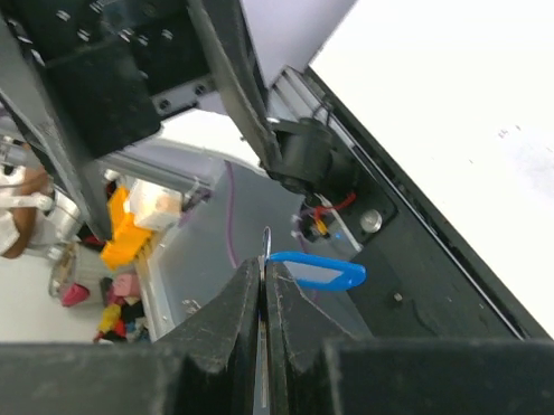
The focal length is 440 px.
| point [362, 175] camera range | 61 centimetres. |
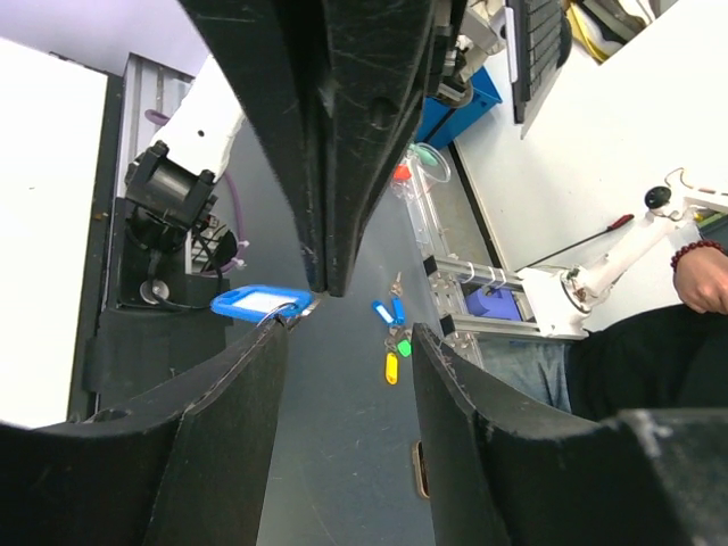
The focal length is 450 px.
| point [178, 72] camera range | 68 centimetres. |
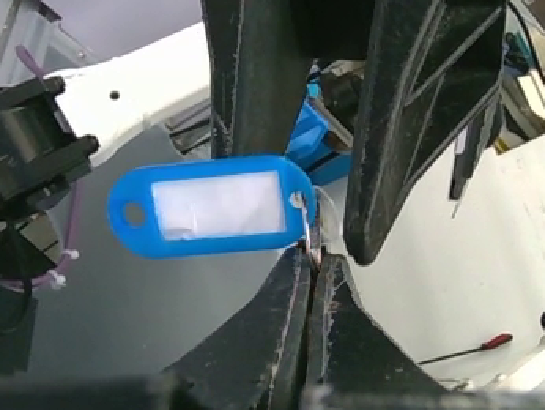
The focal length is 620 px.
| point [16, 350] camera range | 51 centimetres. |
